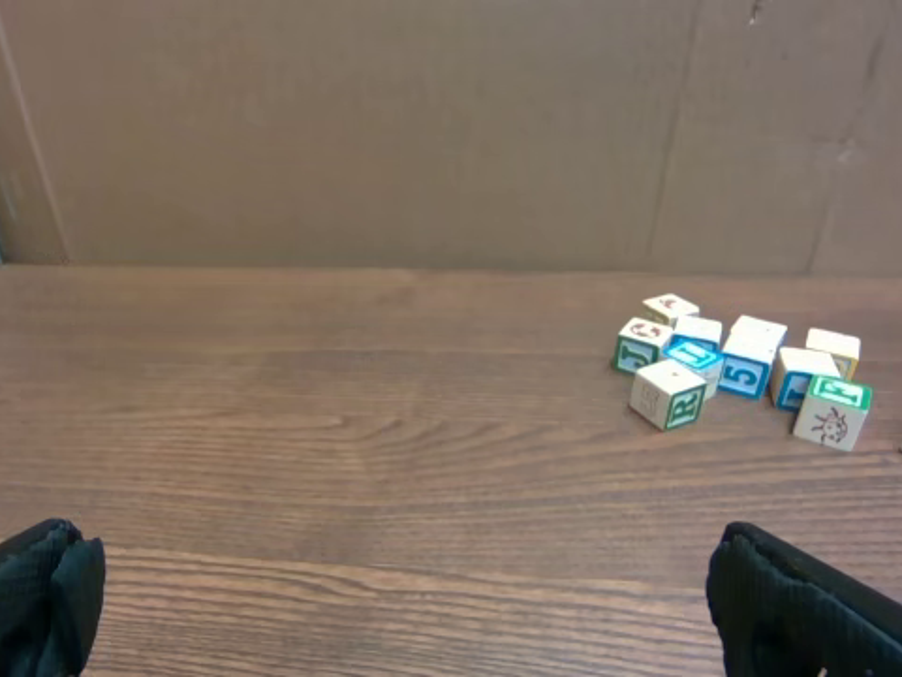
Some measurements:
Using pixel coordinates with the origin at the top-left corner, does the white cube @ (x=839, y=345) have a larger x value than the blue-edged cube @ (x=688, y=354)?
Answer: yes
Would turning the camera right swing it away from or toward the white cube @ (x=839, y=345)?
Answer: toward
Suppose the arm on whichever side of the frame is closer handles the blue-edged cube @ (x=688, y=354). Is that the left-side arm?
Answer: no
